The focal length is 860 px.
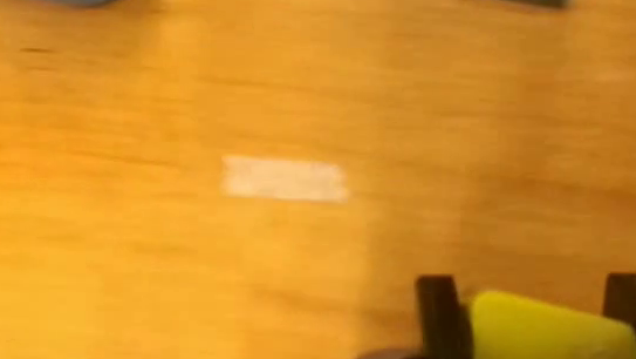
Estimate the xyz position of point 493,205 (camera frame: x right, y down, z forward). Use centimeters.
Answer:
(5.7, 0.8, 27.4)

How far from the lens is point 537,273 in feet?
0.88

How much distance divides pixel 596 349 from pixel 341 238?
0.15 m

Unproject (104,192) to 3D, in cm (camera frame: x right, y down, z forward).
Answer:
(-7.4, 0.5, 30.9)

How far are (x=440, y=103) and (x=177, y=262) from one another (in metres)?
0.10

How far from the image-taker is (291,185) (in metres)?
0.29

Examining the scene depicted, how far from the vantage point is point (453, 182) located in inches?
10.94

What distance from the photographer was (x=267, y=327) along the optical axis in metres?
0.29

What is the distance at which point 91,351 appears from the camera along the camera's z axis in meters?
0.31

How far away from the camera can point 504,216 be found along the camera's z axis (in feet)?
0.90

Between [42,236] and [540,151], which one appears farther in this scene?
[42,236]

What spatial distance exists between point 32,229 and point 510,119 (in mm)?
172

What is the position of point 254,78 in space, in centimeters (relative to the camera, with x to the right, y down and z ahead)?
(-2.1, -3.4, 29.8)

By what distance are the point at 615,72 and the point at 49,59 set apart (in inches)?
7.63

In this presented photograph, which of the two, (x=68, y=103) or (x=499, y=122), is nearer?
(x=499, y=122)

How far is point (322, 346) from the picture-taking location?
0.29 m

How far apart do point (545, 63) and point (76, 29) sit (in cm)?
16.2

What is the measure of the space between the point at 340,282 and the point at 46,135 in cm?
11.8

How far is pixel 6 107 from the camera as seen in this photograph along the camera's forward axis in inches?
12.64

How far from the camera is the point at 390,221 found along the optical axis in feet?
0.93
